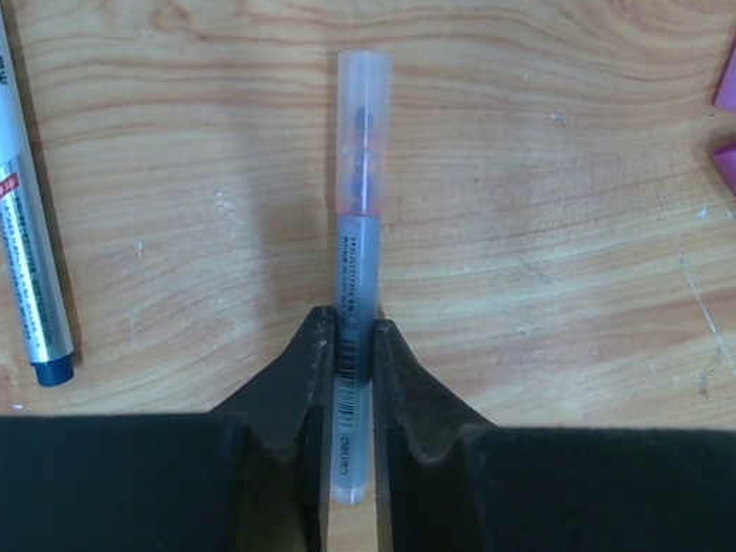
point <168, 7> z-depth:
5.1 inches
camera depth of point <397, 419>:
3.2 inches
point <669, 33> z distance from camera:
5.4 inches
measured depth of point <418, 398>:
3.5 inches
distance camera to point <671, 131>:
5.7 inches
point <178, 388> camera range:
6.1 inches
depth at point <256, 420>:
3.1 inches
